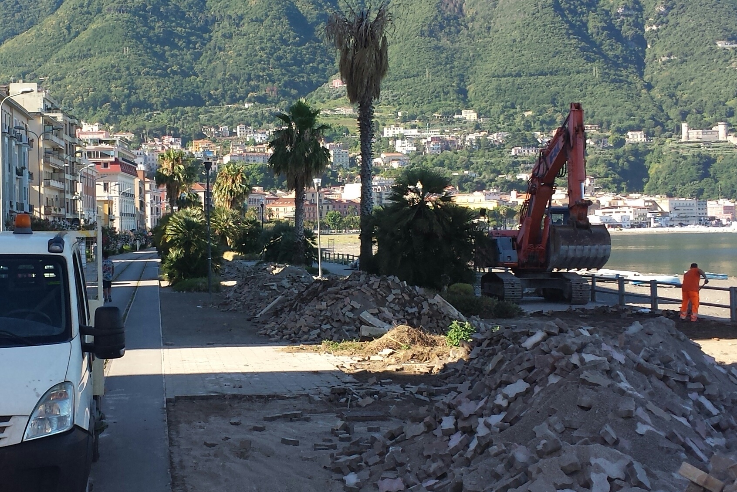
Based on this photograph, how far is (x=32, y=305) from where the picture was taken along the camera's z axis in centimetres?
625

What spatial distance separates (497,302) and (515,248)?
573 cm

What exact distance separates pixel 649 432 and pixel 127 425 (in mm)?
6310

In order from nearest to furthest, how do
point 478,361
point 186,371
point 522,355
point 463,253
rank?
point 522,355 → point 478,361 → point 186,371 → point 463,253

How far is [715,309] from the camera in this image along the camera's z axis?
80.5 feet

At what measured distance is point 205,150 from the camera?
112ft

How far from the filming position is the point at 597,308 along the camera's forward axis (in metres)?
22.9

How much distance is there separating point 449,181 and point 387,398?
14.4 m

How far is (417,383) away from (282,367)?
2.99m

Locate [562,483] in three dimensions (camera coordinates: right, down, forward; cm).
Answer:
(137, 167, 561)

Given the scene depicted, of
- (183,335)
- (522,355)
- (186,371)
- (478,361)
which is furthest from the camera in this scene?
(183,335)

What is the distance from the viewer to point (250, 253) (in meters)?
60.7

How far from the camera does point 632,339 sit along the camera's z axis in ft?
28.3

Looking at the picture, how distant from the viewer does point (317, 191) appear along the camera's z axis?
3762cm

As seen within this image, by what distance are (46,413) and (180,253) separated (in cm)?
3296

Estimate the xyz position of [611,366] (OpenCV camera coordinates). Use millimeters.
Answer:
(2219, 1098, 7293)

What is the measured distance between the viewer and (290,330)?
60.7ft

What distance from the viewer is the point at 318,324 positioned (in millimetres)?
18109

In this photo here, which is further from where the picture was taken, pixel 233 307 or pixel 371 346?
pixel 233 307

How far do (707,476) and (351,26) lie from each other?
2636 centimetres

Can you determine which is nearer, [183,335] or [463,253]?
[183,335]

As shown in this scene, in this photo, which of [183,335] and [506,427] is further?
[183,335]

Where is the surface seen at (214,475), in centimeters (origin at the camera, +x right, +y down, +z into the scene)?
(-150, 223, 779)
